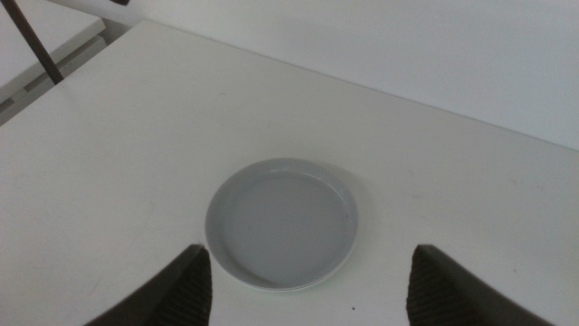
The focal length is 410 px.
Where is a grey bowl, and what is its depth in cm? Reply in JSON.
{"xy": [282, 220], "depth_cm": 51.6}
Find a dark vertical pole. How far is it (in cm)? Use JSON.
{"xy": [16, 16], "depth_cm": 64.0}
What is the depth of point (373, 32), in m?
0.59
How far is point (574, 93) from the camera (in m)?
0.52
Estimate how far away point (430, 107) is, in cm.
62.6
